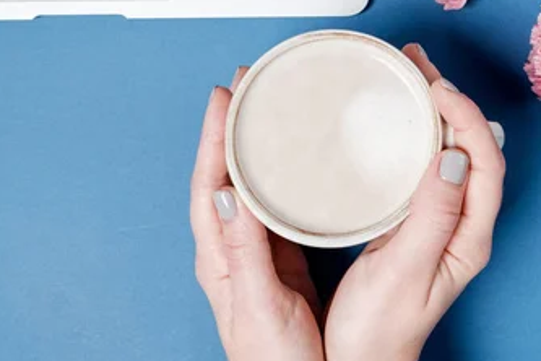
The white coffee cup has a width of 113 mm.
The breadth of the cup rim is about 110 mm.
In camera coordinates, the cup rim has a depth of 726 mm.
